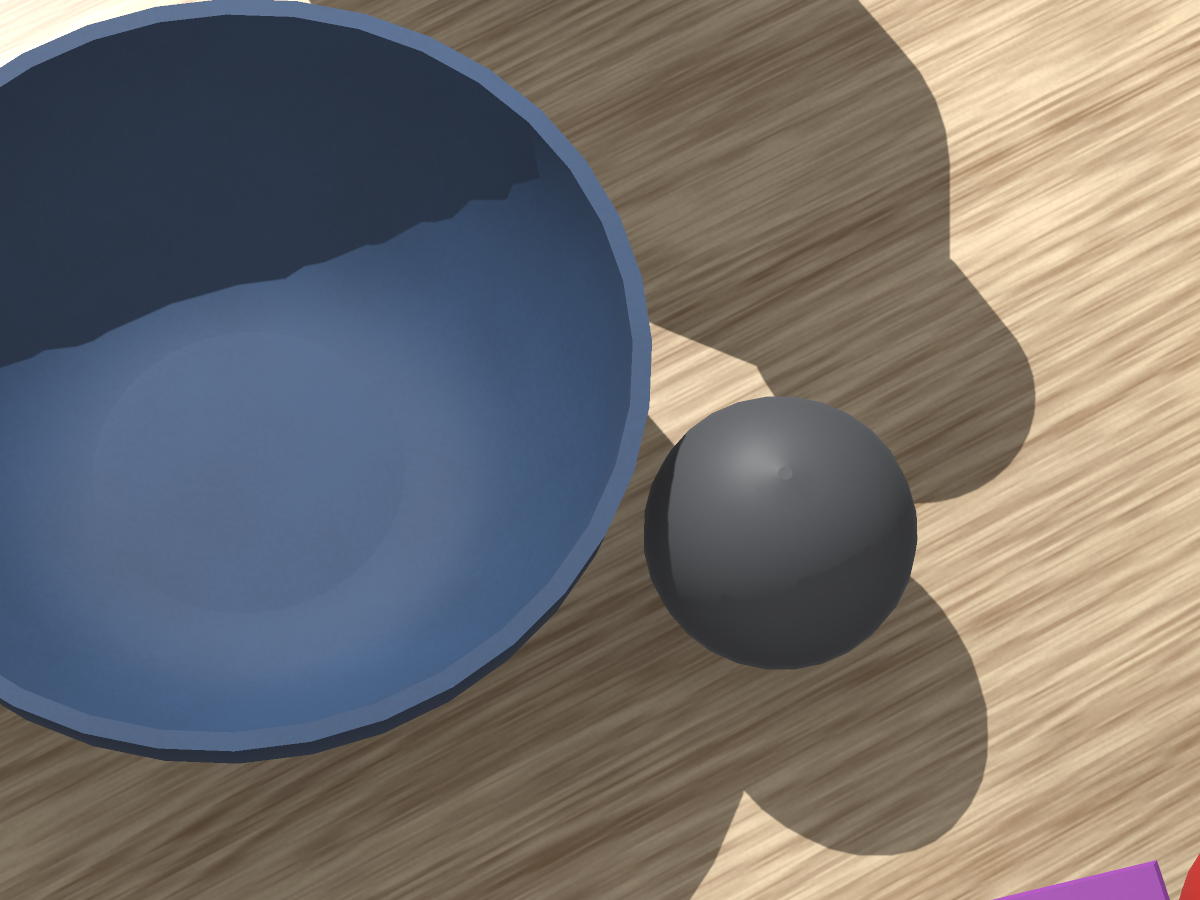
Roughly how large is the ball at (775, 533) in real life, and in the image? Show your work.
Actual size ≈ 4.2 cm
Endpoints: (644, 533), (916, 533)
Size in pixels = 916 - 644 = 272 px
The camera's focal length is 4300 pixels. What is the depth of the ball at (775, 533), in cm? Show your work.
Distance = focal length · actual size / size in pixels = 4300 · 4.2 / 272 = 66.4 cm
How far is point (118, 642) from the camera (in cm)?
68.1
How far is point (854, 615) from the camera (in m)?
0.659
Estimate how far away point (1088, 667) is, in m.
0.686
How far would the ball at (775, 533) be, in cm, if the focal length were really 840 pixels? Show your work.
Distance = focal length · actual size / size in pixels = 840 · 4.2 / 272 = 13.0 cm
